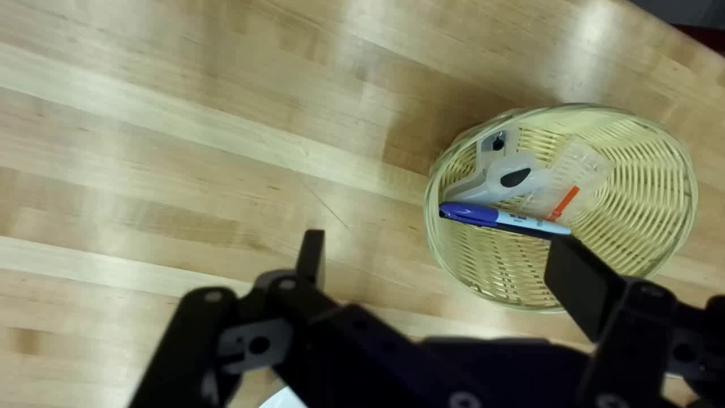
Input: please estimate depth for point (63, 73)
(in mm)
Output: ~255mm
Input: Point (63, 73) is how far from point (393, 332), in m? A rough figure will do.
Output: ~0.27m
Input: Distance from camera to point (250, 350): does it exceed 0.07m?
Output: yes
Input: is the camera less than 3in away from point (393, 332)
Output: no
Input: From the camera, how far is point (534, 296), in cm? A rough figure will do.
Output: ~35cm
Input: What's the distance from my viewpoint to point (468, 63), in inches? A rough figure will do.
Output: ~12in
